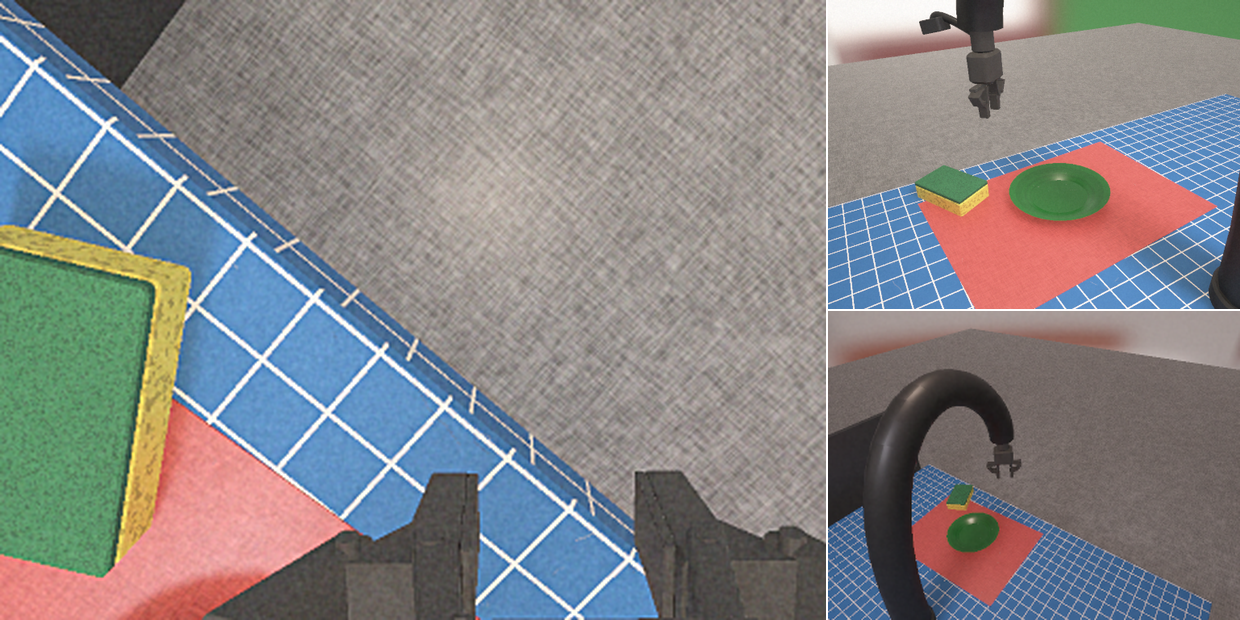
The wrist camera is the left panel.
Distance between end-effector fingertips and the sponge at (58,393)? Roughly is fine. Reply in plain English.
Distance is 160 mm.

